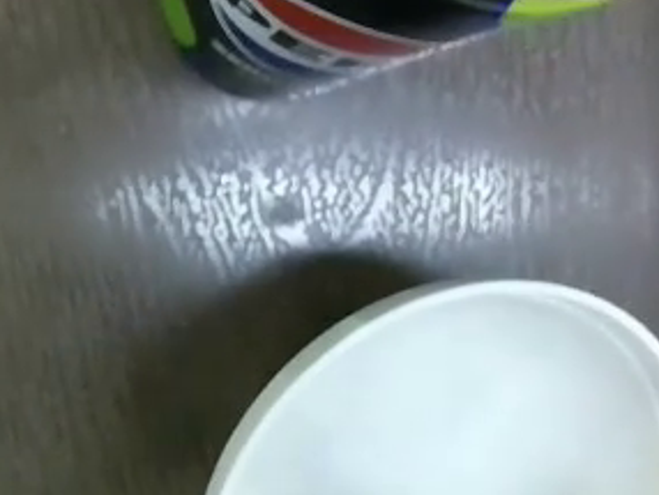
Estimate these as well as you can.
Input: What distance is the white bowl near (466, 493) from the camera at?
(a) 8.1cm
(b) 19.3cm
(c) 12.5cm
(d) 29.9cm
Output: (b)
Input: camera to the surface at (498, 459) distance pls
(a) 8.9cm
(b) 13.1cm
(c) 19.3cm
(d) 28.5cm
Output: (c)
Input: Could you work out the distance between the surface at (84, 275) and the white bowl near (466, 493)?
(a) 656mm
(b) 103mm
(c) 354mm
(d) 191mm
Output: (b)
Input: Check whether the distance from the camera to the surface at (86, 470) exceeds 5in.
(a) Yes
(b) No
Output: (a)
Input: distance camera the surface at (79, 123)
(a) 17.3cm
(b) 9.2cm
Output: (a)
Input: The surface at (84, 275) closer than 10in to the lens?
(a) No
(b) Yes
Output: (b)
